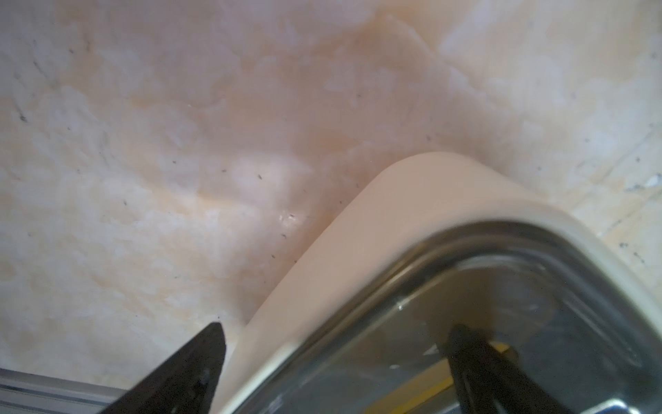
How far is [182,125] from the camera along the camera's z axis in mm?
130

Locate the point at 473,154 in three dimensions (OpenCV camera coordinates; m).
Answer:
(0.074, -0.025, 0.124)

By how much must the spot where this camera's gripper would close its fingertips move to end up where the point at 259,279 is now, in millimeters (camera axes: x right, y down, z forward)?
(-53, -1, 68)

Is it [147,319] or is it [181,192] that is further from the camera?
[147,319]

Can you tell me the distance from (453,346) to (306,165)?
0.340 feet

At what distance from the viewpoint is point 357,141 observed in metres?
0.13

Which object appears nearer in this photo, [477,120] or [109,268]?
[477,120]

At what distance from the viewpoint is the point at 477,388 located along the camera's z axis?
0.08m

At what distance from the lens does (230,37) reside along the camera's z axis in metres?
0.11

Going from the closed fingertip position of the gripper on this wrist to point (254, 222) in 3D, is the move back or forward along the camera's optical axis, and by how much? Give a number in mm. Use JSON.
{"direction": "forward", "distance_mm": 53}

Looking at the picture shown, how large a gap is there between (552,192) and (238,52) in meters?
0.18

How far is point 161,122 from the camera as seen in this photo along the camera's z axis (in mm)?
130

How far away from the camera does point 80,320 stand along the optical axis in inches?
7.80

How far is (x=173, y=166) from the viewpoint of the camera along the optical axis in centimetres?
13.9

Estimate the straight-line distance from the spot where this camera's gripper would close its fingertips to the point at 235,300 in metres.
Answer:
0.11

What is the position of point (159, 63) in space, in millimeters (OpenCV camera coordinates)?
(-90, -68, 120)

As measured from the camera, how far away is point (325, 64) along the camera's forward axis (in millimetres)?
114

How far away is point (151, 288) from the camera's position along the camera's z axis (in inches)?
6.86

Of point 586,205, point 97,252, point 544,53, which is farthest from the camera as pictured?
point 97,252

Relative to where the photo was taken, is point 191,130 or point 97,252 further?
point 97,252

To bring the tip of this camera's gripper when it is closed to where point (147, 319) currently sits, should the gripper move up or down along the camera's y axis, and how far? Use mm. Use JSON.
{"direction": "down", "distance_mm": 36}

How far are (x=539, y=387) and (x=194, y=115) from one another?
6.79 inches

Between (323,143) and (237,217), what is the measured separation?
0.07m

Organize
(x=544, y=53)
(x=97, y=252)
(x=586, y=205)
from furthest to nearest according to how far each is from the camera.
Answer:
(x=97, y=252), (x=586, y=205), (x=544, y=53)

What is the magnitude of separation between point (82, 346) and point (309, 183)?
261 millimetres

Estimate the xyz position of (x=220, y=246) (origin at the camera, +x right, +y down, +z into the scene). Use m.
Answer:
(-0.076, 0.026, 0.156)

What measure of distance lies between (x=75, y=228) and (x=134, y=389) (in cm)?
16.6
